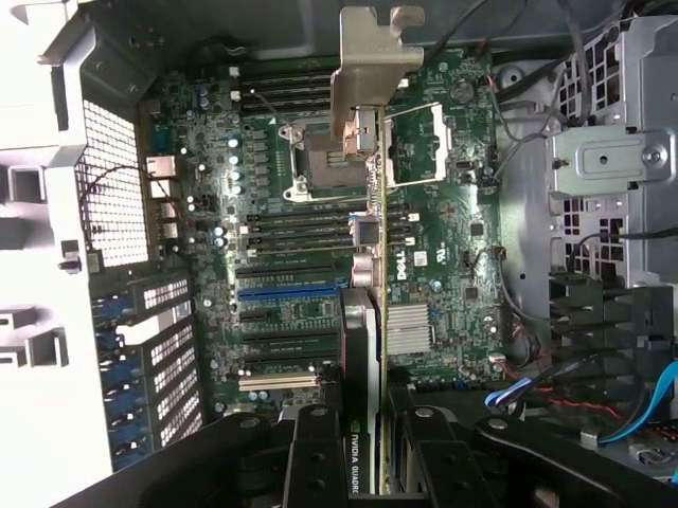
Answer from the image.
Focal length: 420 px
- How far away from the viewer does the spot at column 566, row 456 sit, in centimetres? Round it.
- 9 centimetres
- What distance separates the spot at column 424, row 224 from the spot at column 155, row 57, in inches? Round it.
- 10 inches
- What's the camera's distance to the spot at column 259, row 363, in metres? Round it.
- 0.39 metres
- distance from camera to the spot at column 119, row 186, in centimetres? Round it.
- 31 centimetres
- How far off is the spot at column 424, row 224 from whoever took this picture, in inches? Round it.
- 15 inches
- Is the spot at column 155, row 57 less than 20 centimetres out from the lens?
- no
